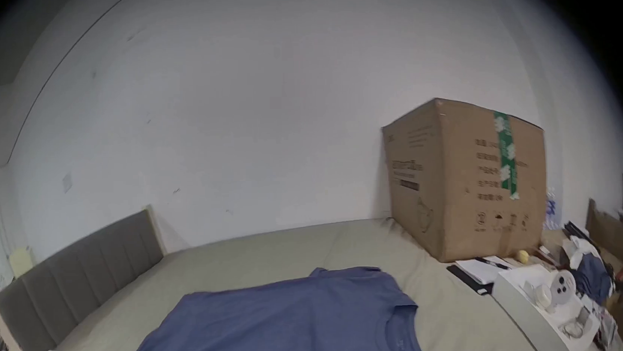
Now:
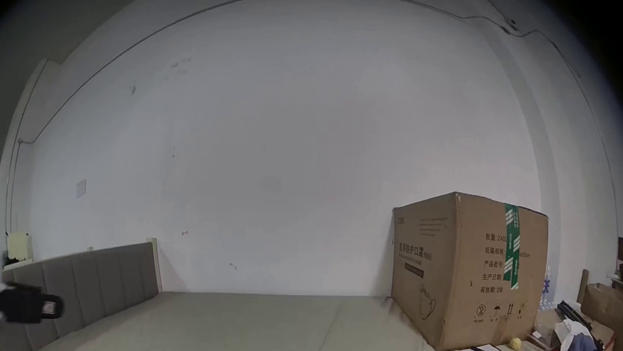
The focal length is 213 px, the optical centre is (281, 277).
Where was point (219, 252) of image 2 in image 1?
[213, 201]
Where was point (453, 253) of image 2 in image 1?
[442, 159]
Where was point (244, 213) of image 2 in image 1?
[230, 158]
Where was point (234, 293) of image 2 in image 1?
[235, 237]
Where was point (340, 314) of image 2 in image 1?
[340, 238]
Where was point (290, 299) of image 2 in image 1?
[290, 232]
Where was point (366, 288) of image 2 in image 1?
[365, 211]
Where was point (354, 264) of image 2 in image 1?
[349, 189]
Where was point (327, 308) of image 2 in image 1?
[326, 234]
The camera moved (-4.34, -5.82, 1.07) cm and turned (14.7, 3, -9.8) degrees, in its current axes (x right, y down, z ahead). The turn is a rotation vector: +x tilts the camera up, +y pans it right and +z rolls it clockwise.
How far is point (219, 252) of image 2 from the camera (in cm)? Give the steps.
Same point in image 1: (213, 201)
Lens distortion: small
Corrected for the turn = (213, 201) rotated by (-14.7, -3, 9.8) degrees = (214, 247)
Disparity in x = 214 - 219 = -5 px, too small to triangulate
Estimated depth ≈ 126.7 cm
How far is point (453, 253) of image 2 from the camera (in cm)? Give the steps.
Same point in image 1: (442, 159)
Lens distortion: too large to triangulate
Estimated depth ≈ 48.6 cm
